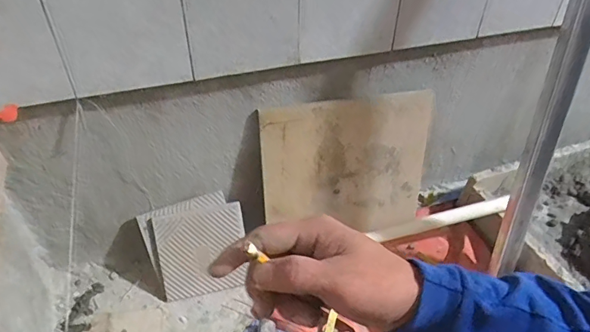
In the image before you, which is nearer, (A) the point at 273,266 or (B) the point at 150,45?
(A) the point at 273,266

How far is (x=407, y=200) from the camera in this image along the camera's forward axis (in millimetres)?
898

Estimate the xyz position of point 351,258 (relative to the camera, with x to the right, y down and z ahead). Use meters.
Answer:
(0.036, 0.059, 0.294)

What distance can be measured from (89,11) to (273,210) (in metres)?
0.427

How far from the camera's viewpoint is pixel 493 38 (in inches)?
29.40

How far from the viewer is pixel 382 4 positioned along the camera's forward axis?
0.655m

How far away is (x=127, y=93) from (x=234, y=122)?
16.7 centimetres

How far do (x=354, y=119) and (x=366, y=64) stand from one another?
90 mm

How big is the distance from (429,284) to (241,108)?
0.473 metres

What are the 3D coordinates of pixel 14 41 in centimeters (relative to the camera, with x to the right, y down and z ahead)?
(-31.7, -14.0, 51.8)

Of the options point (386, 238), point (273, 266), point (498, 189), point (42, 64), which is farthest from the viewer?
point (498, 189)

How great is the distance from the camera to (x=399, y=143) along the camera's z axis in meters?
0.803

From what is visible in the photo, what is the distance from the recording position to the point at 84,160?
666 mm

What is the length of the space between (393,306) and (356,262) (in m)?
0.034

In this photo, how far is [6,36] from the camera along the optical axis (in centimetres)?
51.3

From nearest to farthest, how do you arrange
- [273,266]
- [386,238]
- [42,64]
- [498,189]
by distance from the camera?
[273,266] < [42,64] < [386,238] < [498,189]

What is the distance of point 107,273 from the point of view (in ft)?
2.689

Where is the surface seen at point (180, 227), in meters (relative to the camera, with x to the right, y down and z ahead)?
(-0.193, 0.104, 0.777)

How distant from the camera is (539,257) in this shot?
797mm

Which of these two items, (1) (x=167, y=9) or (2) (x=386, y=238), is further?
(2) (x=386, y=238)

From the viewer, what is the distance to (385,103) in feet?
2.414

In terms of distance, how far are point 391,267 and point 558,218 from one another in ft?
2.567

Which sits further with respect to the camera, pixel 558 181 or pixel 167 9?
pixel 558 181
